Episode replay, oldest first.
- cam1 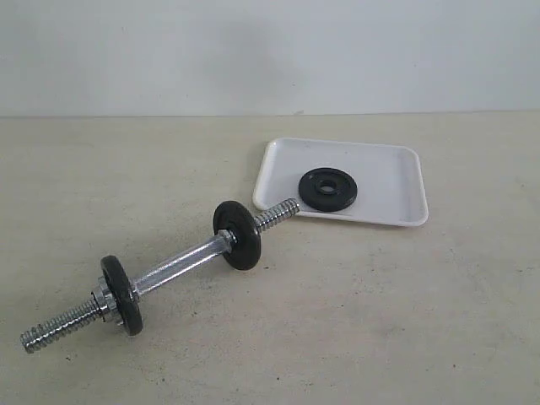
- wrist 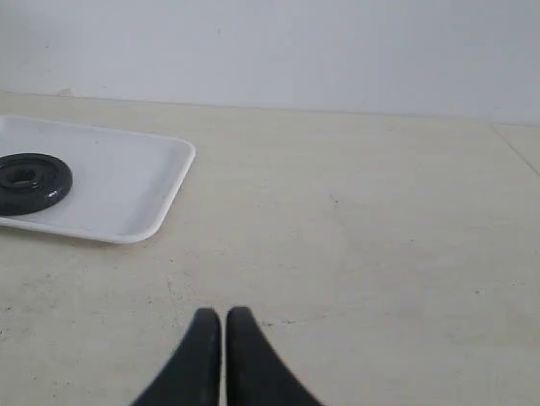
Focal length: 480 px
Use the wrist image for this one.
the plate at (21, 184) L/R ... left
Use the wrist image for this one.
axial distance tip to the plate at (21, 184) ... 32.4 centimeters
